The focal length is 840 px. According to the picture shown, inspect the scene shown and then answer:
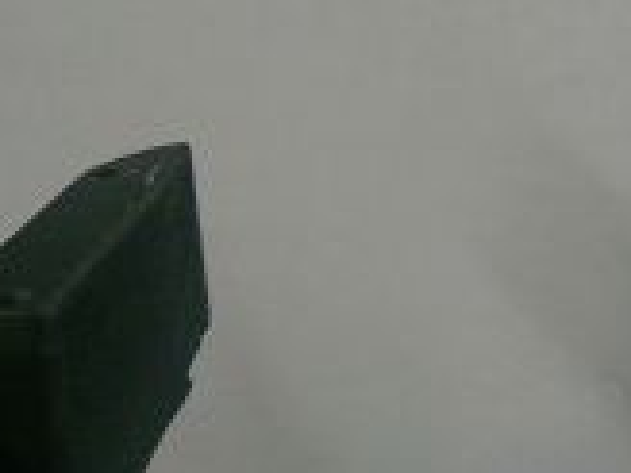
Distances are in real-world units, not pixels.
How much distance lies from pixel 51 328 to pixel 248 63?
0.147 m

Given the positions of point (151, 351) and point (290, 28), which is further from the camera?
point (290, 28)

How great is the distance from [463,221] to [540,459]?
49mm

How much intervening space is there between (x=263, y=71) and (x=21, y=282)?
13.8 cm

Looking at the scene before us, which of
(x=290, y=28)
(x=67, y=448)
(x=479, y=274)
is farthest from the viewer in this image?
(x=290, y=28)

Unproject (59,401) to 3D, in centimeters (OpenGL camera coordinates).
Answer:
(-2.1, -1.4, -7.4)

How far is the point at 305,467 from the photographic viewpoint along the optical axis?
159 mm

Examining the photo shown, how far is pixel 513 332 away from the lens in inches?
5.91

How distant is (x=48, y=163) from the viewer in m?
0.228

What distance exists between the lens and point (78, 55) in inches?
9.49

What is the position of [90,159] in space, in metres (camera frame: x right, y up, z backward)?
(-0.055, 0.020, -0.221)

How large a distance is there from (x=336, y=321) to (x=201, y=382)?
0.103ft

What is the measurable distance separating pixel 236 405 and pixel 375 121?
0.219 feet

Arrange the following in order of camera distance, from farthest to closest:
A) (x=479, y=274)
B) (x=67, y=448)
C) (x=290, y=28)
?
(x=290, y=28) → (x=479, y=274) → (x=67, y=448)

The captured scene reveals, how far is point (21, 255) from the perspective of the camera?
0.266ft

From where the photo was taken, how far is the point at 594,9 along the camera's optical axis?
0.558 feet

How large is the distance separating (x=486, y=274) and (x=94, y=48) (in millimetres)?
137

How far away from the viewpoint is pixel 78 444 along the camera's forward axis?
7.6 cm

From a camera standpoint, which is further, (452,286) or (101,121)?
(101,121)

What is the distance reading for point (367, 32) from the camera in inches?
7.74

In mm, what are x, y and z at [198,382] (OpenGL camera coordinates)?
(-23, -30, -178)

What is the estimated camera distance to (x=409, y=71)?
0.186 metres
